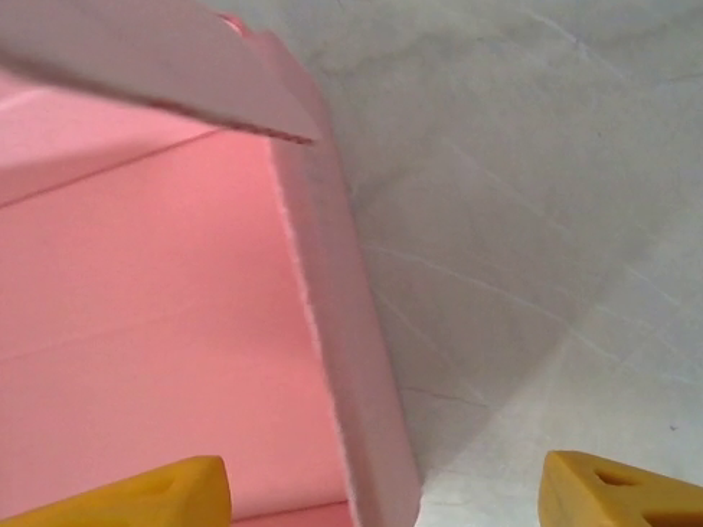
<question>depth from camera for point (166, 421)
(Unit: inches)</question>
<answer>About 6.1 in from the camera.</answer>
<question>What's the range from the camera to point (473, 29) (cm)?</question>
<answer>That's 12.9 cm.</answer>
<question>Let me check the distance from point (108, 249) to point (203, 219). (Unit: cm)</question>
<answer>Close to 3.0 cm.</answer>
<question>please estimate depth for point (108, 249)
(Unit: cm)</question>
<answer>Depth: 15.6 cm.</answer>
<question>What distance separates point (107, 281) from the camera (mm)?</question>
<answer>Somewhere near 157 mm.</answer>
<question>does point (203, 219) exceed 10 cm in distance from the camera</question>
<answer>yes</answer>
